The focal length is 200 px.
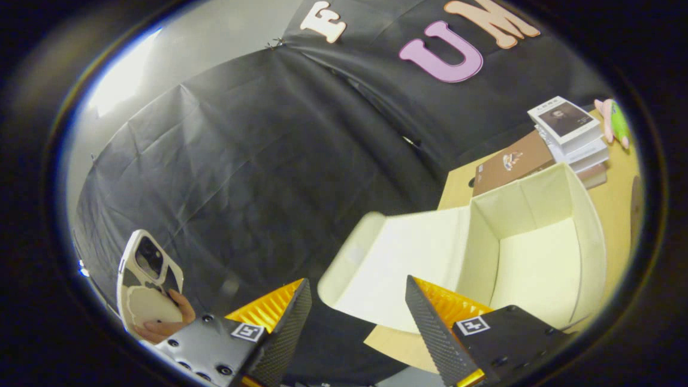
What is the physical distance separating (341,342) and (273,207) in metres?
0.599

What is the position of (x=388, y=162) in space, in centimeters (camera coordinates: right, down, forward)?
(20.0, -16.6, 86.6)

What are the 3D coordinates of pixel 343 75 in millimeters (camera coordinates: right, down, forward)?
(-21, -756, 914)

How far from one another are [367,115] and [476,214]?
76.2 cm

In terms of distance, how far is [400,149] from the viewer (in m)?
0.872

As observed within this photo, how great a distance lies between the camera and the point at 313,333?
488mm

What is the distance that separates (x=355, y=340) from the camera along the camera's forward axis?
527 mm

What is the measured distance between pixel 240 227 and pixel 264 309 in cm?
49.8

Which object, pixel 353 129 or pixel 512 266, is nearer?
pixel 512 266

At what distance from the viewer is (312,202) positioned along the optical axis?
2.135 feet

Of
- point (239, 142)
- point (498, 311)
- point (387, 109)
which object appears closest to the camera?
point (498, 311)

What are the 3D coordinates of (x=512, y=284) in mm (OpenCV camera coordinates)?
(299, 185, 214)

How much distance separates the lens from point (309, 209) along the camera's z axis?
0.637 m

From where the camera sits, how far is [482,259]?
0.251 meters

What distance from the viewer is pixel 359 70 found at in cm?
86.8

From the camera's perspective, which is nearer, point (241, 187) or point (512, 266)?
point (512, 266)

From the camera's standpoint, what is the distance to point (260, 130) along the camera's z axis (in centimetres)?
62.4

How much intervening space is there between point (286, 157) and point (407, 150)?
0.551 meters

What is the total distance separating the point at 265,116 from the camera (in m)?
0.647

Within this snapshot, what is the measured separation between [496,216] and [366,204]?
50.5cm

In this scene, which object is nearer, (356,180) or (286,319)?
(286,319)

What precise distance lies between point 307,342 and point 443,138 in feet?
3.823

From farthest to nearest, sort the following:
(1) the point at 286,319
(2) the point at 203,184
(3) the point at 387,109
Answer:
(3) the point at 387,109
(2) the point at 203,184
(1) the point at 286,319
